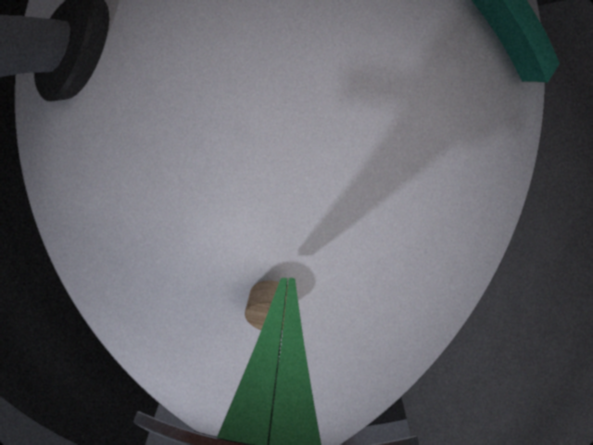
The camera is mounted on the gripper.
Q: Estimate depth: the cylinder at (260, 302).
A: approximately 14.4 cm
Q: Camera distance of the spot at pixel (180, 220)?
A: approximately 14.4 cm
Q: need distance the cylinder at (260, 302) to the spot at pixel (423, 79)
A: approximately 17.2 cm
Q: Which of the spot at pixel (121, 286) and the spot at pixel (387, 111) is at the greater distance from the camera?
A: the spot at pixel (121, 286)
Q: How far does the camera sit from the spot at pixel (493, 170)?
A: approximately 12.0 cm
